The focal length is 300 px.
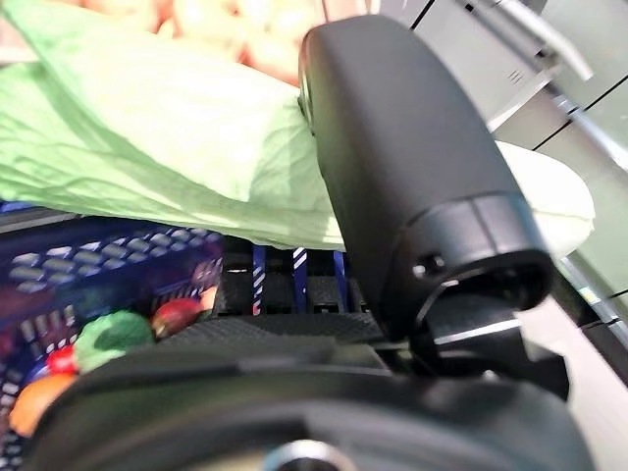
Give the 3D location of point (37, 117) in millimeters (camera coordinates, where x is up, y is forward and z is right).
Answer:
(42, 110, -102)

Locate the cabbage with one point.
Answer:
(147, 128)

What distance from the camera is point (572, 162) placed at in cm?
148.1

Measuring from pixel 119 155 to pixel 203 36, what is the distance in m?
0.25

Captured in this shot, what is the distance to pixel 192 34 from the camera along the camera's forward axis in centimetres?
29.6

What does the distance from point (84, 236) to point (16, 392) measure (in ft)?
0.72

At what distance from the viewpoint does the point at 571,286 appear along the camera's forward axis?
4.880 feet

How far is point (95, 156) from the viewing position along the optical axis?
11.7 cm

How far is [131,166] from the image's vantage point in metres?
0.12

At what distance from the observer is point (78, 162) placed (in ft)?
0.38

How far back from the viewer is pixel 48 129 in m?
0.11

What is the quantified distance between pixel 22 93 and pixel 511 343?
0.556 feet

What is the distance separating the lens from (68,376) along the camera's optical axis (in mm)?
391

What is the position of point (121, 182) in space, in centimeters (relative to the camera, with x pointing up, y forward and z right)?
(1.9, 12.0, -7.6)
